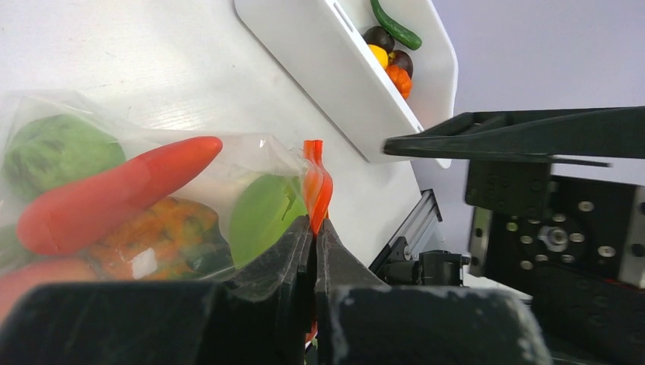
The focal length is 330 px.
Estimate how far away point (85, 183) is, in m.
0.267
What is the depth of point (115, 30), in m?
0.320
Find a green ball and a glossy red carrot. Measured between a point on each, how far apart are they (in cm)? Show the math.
Green ball: at (59, 150), depth ≈ 26.9 cm
Glossy red carrot: at (81, 209), depth ≈ 25.9 cm
Gap in the image plane ≈ 5.5 cm
Depth gap = 26.9 − 25.9 = 1.0 cm
Straight-line distance = √(gap in the image plane² + depth gap²) = √(5.5² + 1.0²) = 5.6 cm
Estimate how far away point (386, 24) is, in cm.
64.6
